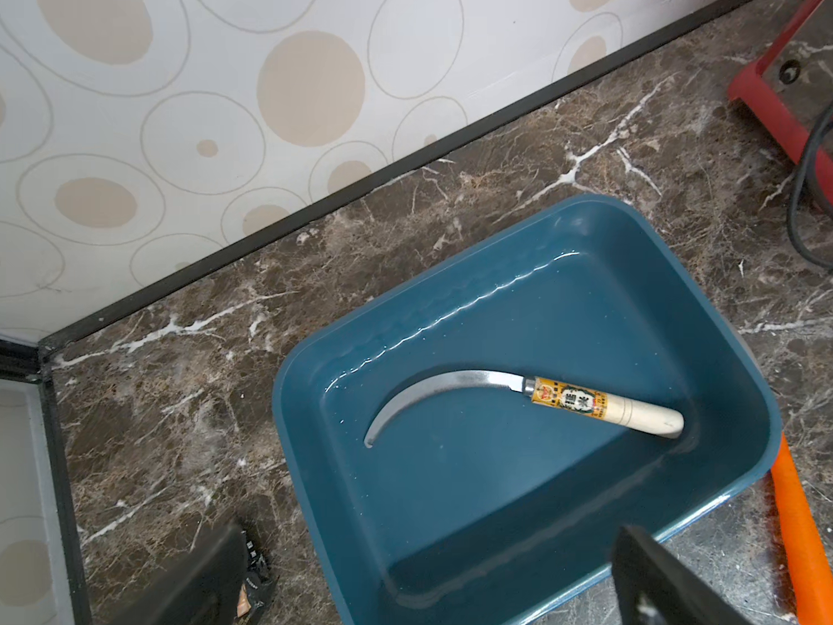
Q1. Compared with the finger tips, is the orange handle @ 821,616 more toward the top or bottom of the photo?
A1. Bottom

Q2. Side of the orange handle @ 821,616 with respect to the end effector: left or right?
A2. Right

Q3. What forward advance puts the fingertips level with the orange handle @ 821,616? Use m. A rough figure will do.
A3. 0.10m

